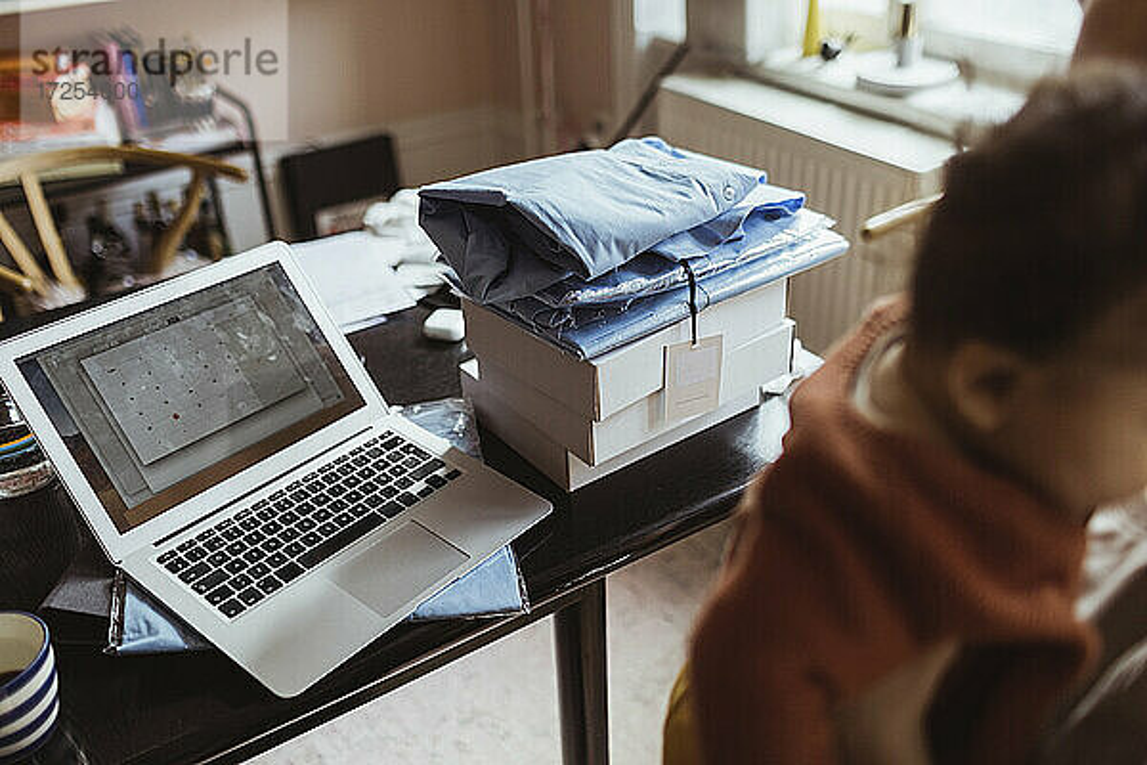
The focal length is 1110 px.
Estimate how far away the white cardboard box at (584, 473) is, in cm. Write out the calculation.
Edge pixels: (458, 373), (760, 405)
True span ≈ 32.0 cm
Span in pixels = sqrt((760 - 458)^2 + (405 - 373)^2) = 304 px
Depth = focal length * true span / span in pixels = 1110 * 32.0 / 304 = 116.8 cm
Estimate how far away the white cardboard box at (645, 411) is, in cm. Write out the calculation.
Edge pixels: (479, 387), (792, 345)
True span ≈ 32.3 cm
Span in pixels = sqrt((792 - 479)^2 + (387 - 345)^2) = 316 px
Depth = focal length * true span / span in pixels = 1110 * 32.3 / 316 = 113.5 cm
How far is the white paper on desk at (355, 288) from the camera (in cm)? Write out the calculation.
Edge pixels: (308, 280), (402, 246)
True span ≈ 14.2 cm
Span in pixels = sqrt((402 - 308)^2 + (280 - 246)^2) = 100 px
Depth = focal length * true span / span in pixels = 1110 * 14.2 / 100 = 157.6 cm
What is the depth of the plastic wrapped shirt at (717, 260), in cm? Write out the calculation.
Edge pixels: (553, 307), (814, 212)
True span ≈ 27.3 cm
Span in pixels = sqrt((814 - 553)^2 + (307 - 212)^2) = 278 px
Depth = focal length * true span / span in pixels = 1110 * 27.3 / 278 = 109.0 cm
